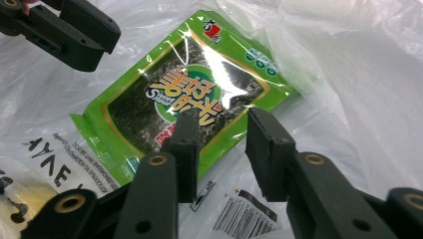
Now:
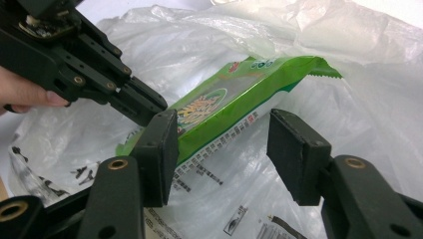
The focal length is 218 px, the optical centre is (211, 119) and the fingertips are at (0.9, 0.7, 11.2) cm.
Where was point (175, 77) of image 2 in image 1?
[148, 41]
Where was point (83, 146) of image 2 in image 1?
[40, 114]
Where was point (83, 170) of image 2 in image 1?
[38, 142]
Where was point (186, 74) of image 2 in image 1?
[160, 38]
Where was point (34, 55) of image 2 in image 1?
out of view
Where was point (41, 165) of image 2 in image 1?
out of view
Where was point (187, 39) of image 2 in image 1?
out of view
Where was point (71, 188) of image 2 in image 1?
[20, 162]
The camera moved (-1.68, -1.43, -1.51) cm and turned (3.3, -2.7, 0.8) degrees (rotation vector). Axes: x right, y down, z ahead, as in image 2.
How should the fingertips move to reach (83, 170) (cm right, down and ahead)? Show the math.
In image 1: (38, 142)
Lens distortion: small
Without the rotation = (38, 142) rotated by (-3.3, 2.7, -0.8) degrees = (53, 156)
Disparity in x = 53 - 83 = -30 px
Pixels from centre = 53 - 211 = -158 px
Depth = (focal length × move right - pixels from centre × move ahead) / disparity = (218 × (-1.68) - (-158) × (-1.51)) / (-30) = (-366.24 - 238.58) / (-30) = -604.82 / (-30) = 20.2 cm
Right of the camera ≈ -12.0 cm
Down from the camera ≈ 4.8 cm
From the fingertips = (right, down, depth) - fingertips = (-12.0, 4.8, 20.2) - (0.9, 0.7, 11.2) = (-12.9, 4.1, 9.0) cm
Is that point where the fingertips would close? no
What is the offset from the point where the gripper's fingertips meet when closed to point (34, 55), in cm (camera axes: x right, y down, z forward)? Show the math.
In image 1: out of view, so can't triangulate
Depth by eye ≈ 13.7 cm
Right of the camera = (x - centre x) × depth / focal length = (34 - 211) × 13.7 / 218 = -11.1 cm
Down from the camera = (y - centre y) × depth / focal length = (55 - 119) × 13.7 / 218 = -4.0 cm
From the fingertips = (right, down, depth) - fingertips = (-11.1, -4.0, 13.7) - (0.9, 0.7, 11.2) = (-12.0, -4.7, 2.5) cm
Is that point where the fingertips would close? no
